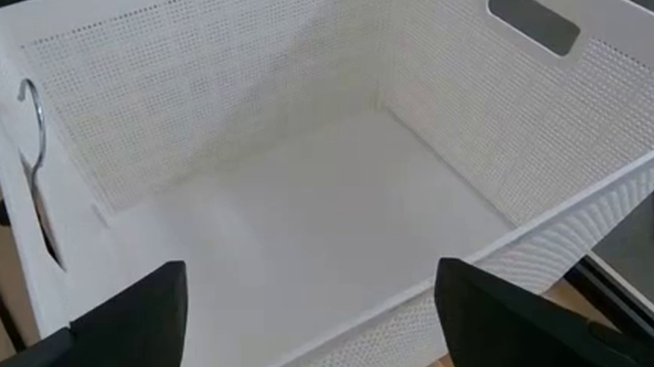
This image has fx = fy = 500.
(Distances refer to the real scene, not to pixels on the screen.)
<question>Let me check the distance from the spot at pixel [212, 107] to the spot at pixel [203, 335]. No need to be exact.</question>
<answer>0.20 metres</answer>
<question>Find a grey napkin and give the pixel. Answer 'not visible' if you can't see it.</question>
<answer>not visible</answer>
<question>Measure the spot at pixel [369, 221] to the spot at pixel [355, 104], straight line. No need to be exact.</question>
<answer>0.15 metres</answer>
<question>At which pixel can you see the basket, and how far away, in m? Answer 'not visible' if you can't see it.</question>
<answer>[279, 209], 0.47 metres</answer>
